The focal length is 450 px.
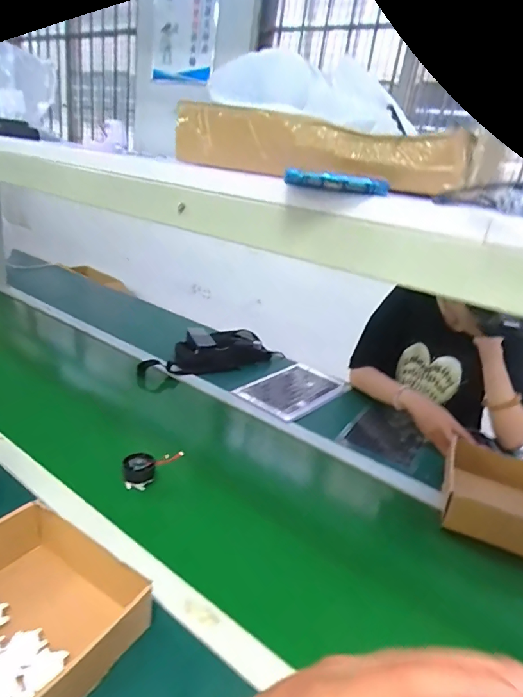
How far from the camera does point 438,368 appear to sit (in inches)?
44.59

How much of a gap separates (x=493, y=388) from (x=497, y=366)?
0.161ft

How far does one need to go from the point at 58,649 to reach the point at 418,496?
582 millimetres

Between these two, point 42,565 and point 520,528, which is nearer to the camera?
point 42,565

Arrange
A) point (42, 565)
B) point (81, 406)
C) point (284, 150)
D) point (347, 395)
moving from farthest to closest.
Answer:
1. point (81, 406)
2. point (347, 395)
3. point (42, 565)
4. point (284, 150)

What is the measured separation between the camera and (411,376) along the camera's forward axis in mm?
1152

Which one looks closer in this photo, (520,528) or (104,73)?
(520,528)

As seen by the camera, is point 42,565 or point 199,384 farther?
point 199,384

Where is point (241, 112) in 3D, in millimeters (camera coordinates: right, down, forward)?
(-22, -261, 497)

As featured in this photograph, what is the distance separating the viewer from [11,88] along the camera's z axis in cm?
72.1

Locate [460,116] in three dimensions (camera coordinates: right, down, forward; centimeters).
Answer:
(74.8, -87.1, 169.0)

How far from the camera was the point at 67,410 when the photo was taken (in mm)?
1426

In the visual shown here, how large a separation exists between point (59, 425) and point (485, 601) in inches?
48.56

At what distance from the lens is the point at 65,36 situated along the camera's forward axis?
1.90 m

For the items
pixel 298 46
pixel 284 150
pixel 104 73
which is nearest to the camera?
pixel 284 150

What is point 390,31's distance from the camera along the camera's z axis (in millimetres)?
1683

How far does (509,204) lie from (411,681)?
0.32m

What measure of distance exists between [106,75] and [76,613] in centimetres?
227.7

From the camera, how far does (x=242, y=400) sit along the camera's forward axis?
1073mm

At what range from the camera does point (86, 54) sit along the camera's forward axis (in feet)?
6.60

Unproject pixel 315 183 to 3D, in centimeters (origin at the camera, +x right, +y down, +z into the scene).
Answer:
(4.0, -12.1, 33.1)

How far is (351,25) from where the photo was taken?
69.63 inches

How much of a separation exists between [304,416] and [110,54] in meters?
1.96
